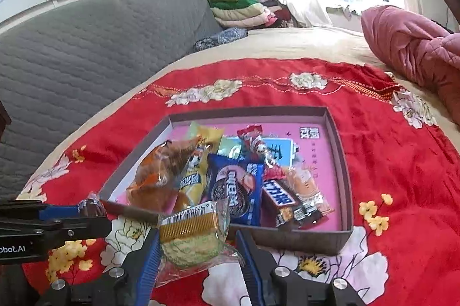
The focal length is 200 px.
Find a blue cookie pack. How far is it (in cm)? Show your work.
Pixel: (236, 180)
Edge pixels: (208, 187), (261, 191)
Size in pixels = √((261 - 208)² + (191 - 187)²) = 53 px
Actual size ≈ 5.3 cm
Depth = focal length × actual size / size in pixels = 200 × 5.3 / 53 = 20.0 cm
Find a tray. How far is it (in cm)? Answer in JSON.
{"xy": [328, 238], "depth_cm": 13.7}
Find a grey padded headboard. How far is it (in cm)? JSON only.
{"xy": [62, 65], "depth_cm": 55.3}
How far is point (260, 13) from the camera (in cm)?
125.7
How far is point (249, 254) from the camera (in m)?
0.091
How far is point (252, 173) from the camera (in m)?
0.191
